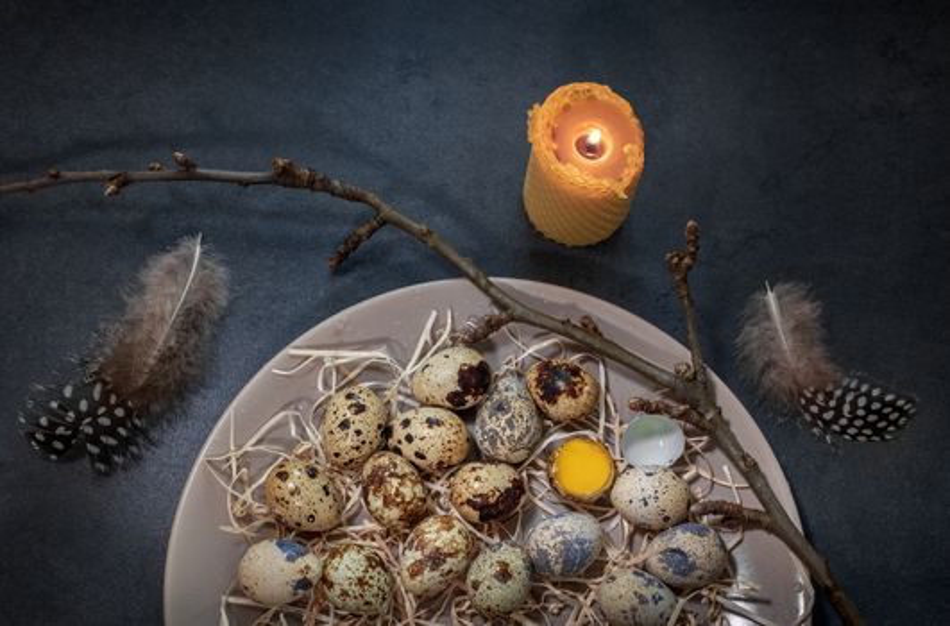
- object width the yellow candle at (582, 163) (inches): 1.7
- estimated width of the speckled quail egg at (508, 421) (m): 0.024
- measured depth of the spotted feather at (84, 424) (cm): 58.7
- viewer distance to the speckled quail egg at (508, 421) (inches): 21.8
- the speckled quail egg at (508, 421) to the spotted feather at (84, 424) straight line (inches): 6.4
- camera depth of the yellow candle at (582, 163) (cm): 58.2
